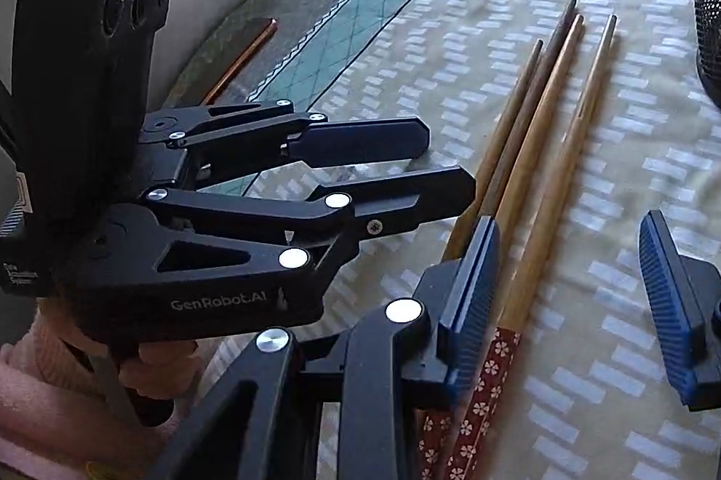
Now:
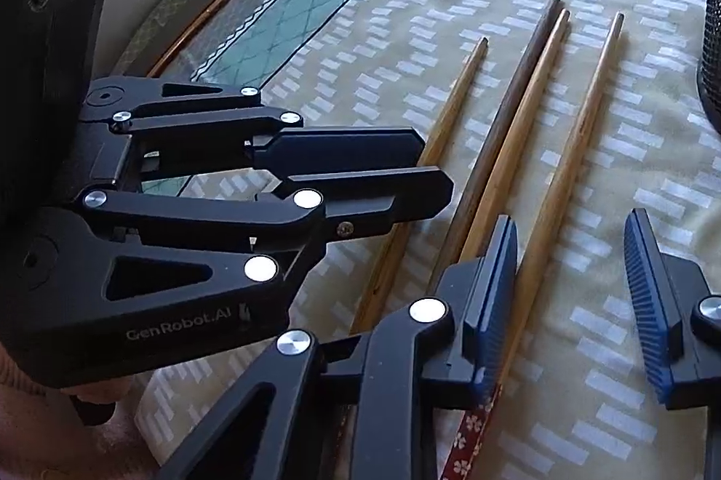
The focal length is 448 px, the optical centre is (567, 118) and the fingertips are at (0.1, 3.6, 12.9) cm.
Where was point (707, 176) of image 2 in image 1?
[707, 142]
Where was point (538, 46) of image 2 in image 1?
[556, 48]
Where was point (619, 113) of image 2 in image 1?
[628, 97]
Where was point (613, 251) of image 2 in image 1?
[626, 212]
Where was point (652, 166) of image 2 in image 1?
[658, 139]
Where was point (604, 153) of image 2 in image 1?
[615, 131]
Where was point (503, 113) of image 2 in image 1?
[526, 106]
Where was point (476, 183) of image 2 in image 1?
[503, 166]
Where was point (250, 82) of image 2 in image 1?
[299, 101]
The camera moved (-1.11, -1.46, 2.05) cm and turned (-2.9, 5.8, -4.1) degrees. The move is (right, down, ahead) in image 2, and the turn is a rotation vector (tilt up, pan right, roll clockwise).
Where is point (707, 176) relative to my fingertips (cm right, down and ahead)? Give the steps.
In image 1: (707, 142)
Lens distortion: small
Corrected for the turn = (707, 142) rotated by (2.9, -5.8, 4.1) degrees = (657, 127)
Disparity in x = 657 - 707 = -50 px
Pixels from centre = 657 - 567 = 90 px
Depth = (focal length × move right - pixels from centre × move ahead) / disparity = (448 × (-1.11) - 90 × 2.05) / (-50) = (-497.28 - 184.5) / (-50) = -681.78 / (-50) = 13.6 cm
Right of the camera ≈ 4.4 cm
Down from the camera ≈ 1.8 cm
Offset = (right, down, depth) - fingertips = (4.4, 1.8, 13.6) - (0.1, 3.6, 12.9) = (4.3, -1.8, 0.7) cm
Would the fingertips close on that exact spot? maybe
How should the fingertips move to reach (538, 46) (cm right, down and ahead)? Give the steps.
In image 1: (556, 48)
Lens distortion: small
Corrected for the turn = (556, 48) rotated by (2.9, -5.8, 4.1) degrees = (516, 22)
Disparity in y = 22 - 46 = -24 px
Pixels from centre = 22 - 118 = -96 px
Depth = (focal length × move down - pixels from centre × move ahead) / disparity = (448 × (-1.46) - (-96) × 2.05) / (-24) = (-654.08 - (-196.8)) / (-24) = -457.28 / (-24) = 19.1 cm
Right of the camera = (x - centre x) × depth / focal length = (538 - 567) × 19.1 / 448 = -1.2 cm
Down from the camera = (y - centre y) × depth / focal length = (46 - 118) × 19.1 / 448 = -3.1 cm
Offset = (right, down, depth) - fingertips = (-1.2, -3.1, 19.1) - (0.1, 3.6, 12.9) = (-1.3, -6.7, 6.2) cm
Would the fingertips close on that exact spot? no
